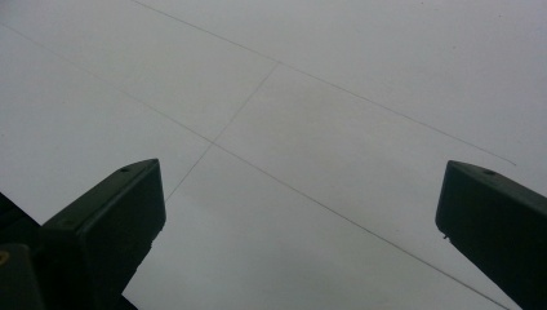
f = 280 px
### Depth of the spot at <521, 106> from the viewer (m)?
0.210 m

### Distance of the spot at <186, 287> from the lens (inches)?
6.5 in

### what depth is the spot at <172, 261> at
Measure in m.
0.172 m

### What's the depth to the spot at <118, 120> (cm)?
22.2 cm

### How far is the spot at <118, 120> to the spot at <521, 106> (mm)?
311 mm

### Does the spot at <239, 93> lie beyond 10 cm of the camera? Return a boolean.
true

